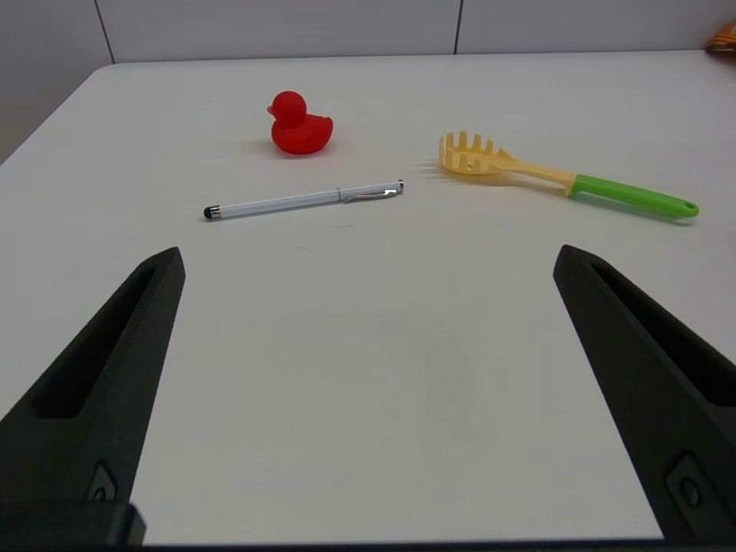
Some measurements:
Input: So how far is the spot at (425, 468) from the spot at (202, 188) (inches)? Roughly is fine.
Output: ~10 inches
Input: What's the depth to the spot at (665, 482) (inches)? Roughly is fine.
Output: I'd estimate 3 inches.
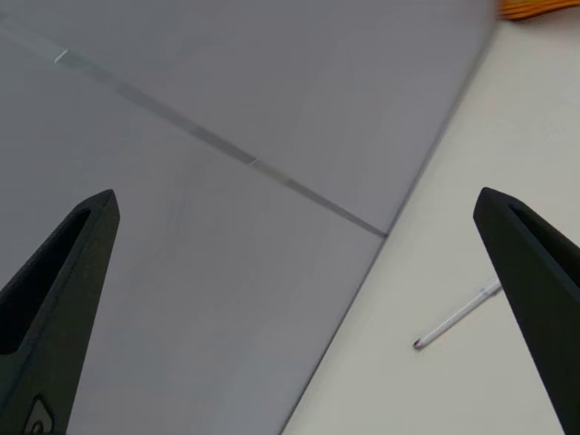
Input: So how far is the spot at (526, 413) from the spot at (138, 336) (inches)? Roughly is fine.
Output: ~14 inches
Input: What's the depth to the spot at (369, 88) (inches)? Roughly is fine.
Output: I'd estimate 20 inches.
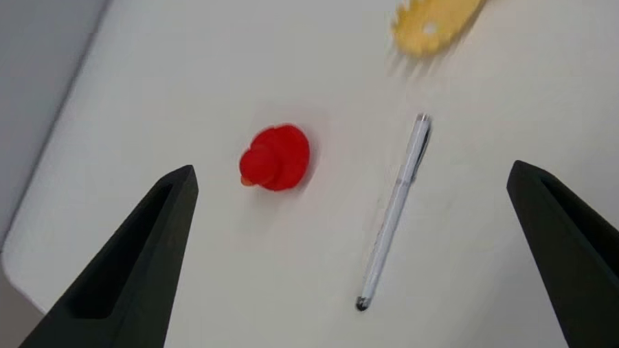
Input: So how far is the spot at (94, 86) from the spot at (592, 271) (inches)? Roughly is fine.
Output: ~17 inches
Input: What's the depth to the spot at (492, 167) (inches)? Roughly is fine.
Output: I'd estimate 11 inches.
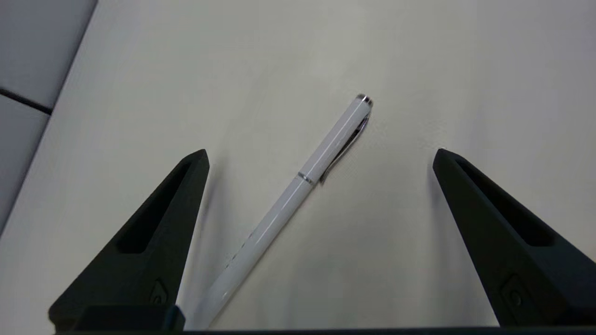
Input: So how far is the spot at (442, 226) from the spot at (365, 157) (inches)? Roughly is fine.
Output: ~2 inches
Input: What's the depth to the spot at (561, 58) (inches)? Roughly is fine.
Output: I'd estimate 6 inches.
